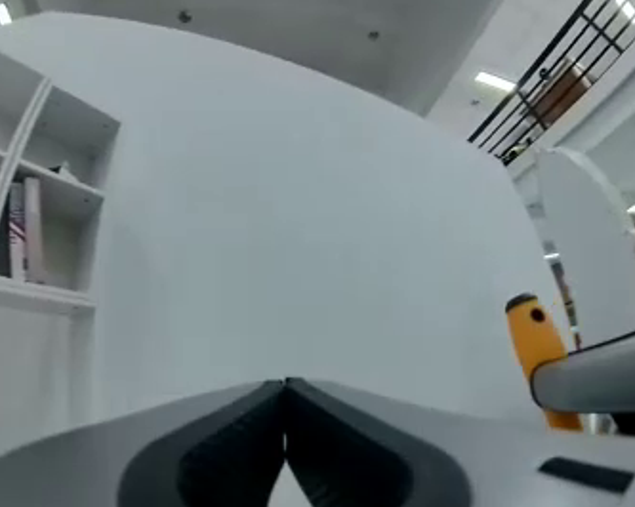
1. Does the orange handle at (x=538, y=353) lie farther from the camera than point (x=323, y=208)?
no
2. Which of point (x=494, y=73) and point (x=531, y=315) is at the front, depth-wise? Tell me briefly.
Should be point (x=531, y=315).
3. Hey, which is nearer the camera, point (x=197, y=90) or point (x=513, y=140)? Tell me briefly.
Point (x=197, y=90) is closer.
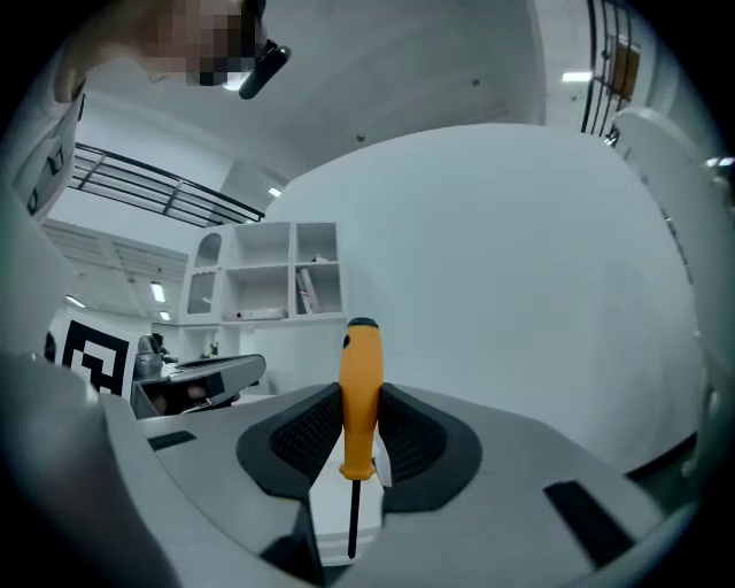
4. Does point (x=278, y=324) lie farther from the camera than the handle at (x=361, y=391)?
yes
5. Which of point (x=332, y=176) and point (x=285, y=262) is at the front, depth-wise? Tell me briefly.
Should be point (x=285, y=262).
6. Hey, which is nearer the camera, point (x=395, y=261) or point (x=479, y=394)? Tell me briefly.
Point (x=479, y=394) is closer.
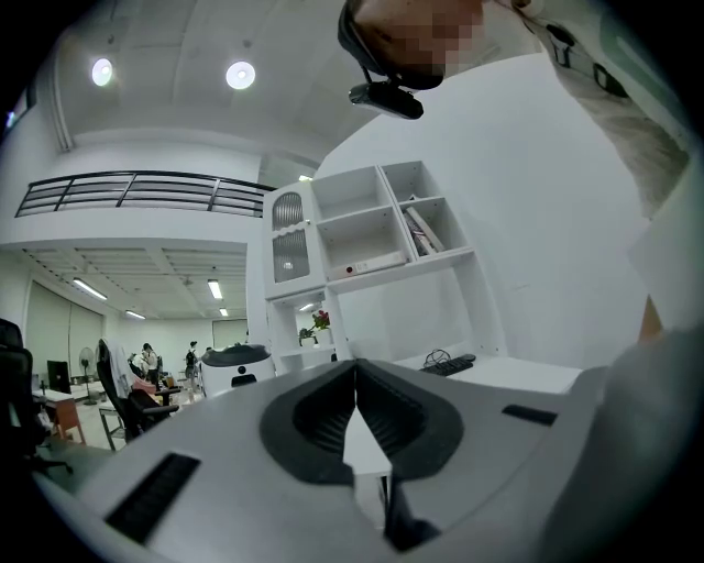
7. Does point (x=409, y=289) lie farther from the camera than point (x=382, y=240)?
yes
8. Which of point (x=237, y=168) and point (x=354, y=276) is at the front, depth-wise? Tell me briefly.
Should be point (x=354, y=276).
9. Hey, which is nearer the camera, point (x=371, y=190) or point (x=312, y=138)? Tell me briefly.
Point (x=371, y=190) is closer.
